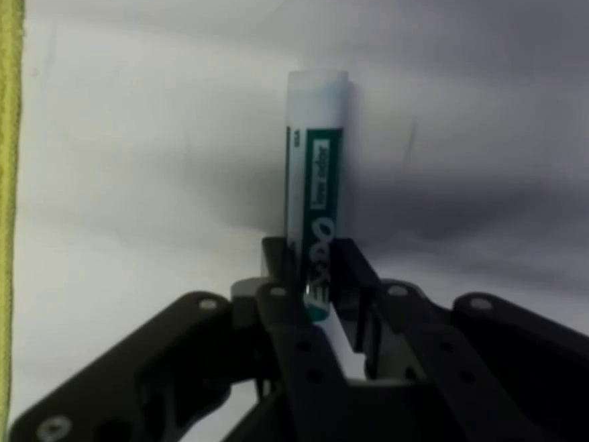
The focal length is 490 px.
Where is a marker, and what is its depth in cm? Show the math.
Pixel: (318, 85)
Edges: (301, 278), (319, 70)
Size in pixels = √((319 − 301)² + (278 − 70)²) = 209 px
Actual size ≈ 6.7 cm
Depth = focal length × actual size / size in pixels = 490 × 6.7 / 209 = 15.7 cm
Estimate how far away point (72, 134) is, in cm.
18.1
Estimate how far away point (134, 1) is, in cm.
16.7
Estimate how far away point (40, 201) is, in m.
0.189
